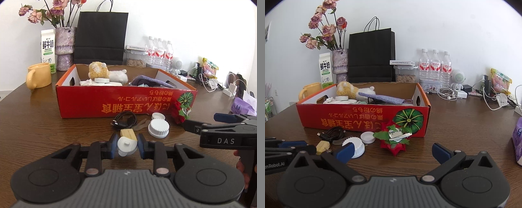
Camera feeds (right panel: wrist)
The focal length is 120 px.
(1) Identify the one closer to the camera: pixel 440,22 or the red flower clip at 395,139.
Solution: Going with the red flower clip at 395,139.
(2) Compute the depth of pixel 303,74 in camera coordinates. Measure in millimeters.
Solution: I'd estimate 788mm.
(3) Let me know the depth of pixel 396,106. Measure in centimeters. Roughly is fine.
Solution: It's about 21cm away.
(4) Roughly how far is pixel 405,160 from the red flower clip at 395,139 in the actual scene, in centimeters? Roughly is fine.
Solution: approx 4cm
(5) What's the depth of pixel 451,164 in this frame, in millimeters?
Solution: The camera is 68mm from pixel 451,164.
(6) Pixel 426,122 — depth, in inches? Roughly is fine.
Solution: Depth: 9in.
